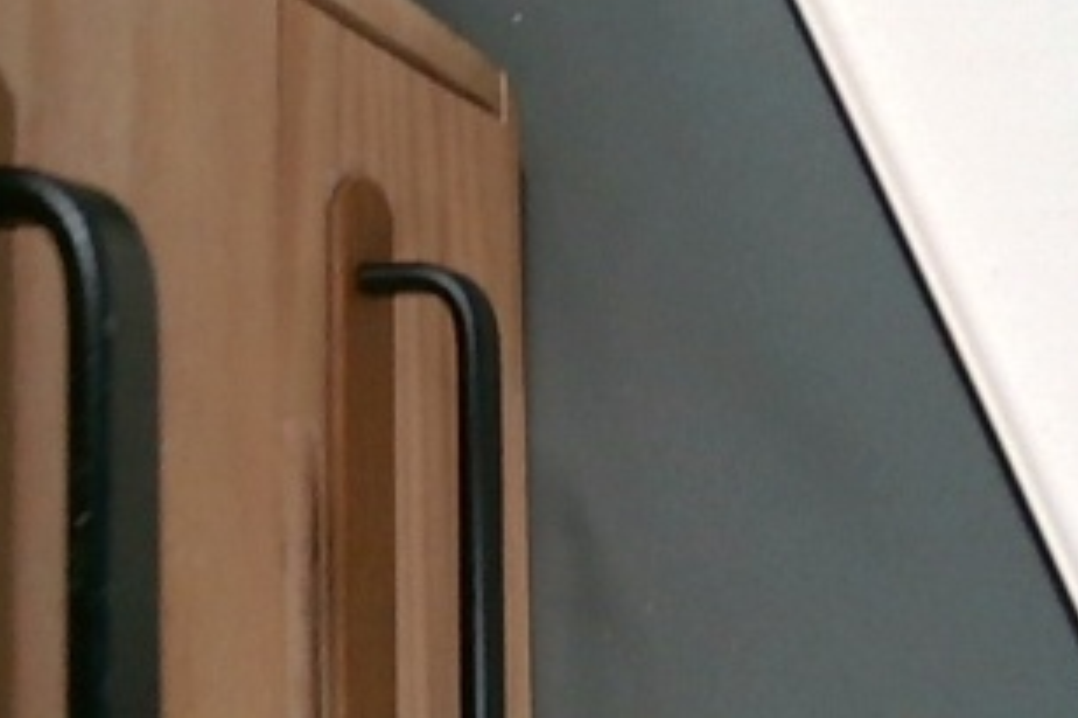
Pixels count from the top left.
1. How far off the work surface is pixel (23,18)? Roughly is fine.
10 inches
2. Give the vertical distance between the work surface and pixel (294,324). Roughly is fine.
6 inches
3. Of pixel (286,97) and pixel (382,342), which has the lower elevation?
pixel (382,342)
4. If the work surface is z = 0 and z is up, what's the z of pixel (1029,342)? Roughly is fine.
0 inches
